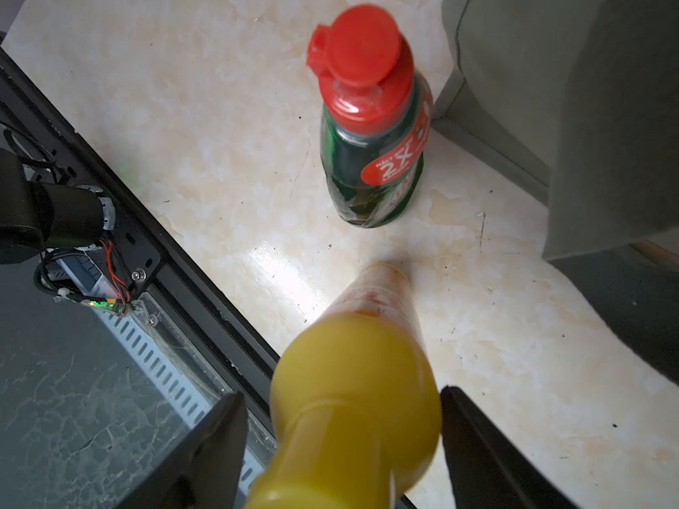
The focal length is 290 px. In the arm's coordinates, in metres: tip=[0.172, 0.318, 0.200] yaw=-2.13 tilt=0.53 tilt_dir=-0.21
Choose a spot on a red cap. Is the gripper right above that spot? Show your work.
Red cap: pixel (360, 55)
Where the gripper would land: (382, 307)
Error right in the picture: about 0.007 m (measured in the arm's xy plane; from this camera angle, the point appears left of the landing spot)
Error up in the picture: about 0.100 m
Picture right, in the arm's axes = (cos(yaw), sin(yaw)) = (cos(-2.13), sin(-2.13)) = (-0.531, -0.848)
Picture up, in the arm's axes = (-sin(yaw), cos(yaw)) = (0.848, -0.531)
Move = error right * picture right + error up * picture up = 0.007 * (-0.531, -0.848) + 0.100 * (0.848, -0.531) = (0.081, -0.059) m
Target = tip + move = (0.172, 0.318) + (0.081, -0.059) = (0.253, 0.259) m
Distance to move = sqrt(0.081^2 + (-0.059)^2) = 0.100 m
Lined up (within 0.02 m)? 0.100 >= 0.02, so no
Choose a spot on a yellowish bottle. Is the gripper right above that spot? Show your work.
Yellowish bottle: pixel (354, 391)
Where the gripper would land: (382, 307)
Error right in the picture: about 0.006 m (measured in the arm's xy plane; from this camera angle, the point appears left of the landing spot)
Error up in the picture: about 0.015 m (measured in the arm's xy plane; from this camera angle, the point appears below the landing spot)
Picture right, in the arm's axes = (cos(yaw), sin(yaw)) = (cos(-2.13), sin(-2.13)) = (-0.531, -0.848)
Picture up, in the arm's axes = (-sin(yaw), cos(yaw)) = (0.848, -0.531)
Move = error right * picture right + error up * picture up = 0.006 * (-0.531, -0.848) + 0.015 * (0.848, -0.531) = (0.010, -0.013) m
Target = tip + move = (0.172, 0.318) + (0.010, -0.013) = (0.182, 0.305) m
Distance to move = sqrt(0.010^2 + (-0.013)^2) = 0.016 m
Lined up (within 0.02 m)? 0.016 < 0.02, so yes
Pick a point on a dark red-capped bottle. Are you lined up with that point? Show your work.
Dark red-capped bottle: pixel (377, 96)
Where the gripper would land: (382, 307)
Error right in the picture: about 0.011 m
Error up in the picture: about 0.093 m
Picture right, in the arm's axes = (cos(yaw), sin(yaw)) = (cos(-2.13), sin(-2.13)) = (-0.531, -0.848)
Picture up, in the arm's axes = (-sin(yaw), cos(yaw)) = (0.848, -0.531)
Move = error right * picture right + error up * picture up = 0.011 * (-0.531, -0.848) + 0.093 * (0.848, -0.531) = (0.073, -0.059) m
Target = tip + move = (0.172, 0.318) + (0.073, -0.059) = (0.245, 0.259) m
Distance to move = sqrt(0.073^2 + (-0.059)^2) = 0.094 m
Lined up (within 0.02 m)? 0.094 >= 0.02, so no
